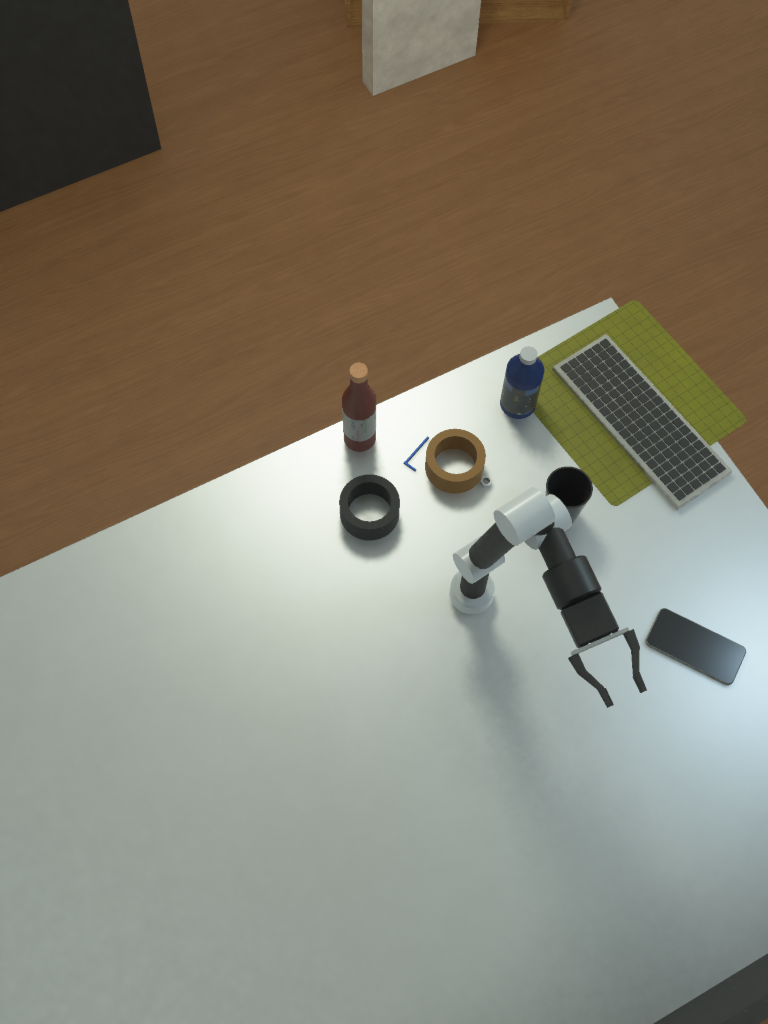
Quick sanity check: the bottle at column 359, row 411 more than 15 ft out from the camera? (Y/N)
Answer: N
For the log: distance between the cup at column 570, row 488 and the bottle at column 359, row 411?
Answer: 1.3 ft
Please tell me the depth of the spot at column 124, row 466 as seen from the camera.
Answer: 10.3 ft
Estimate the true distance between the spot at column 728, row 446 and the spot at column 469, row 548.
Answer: 5.0 ft
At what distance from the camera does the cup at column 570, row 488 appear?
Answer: 6.9 ft
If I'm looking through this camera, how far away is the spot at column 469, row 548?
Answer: 6.3 ft
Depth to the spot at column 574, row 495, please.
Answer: 6.9 ft
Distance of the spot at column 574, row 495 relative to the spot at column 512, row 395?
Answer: 0.7 ft
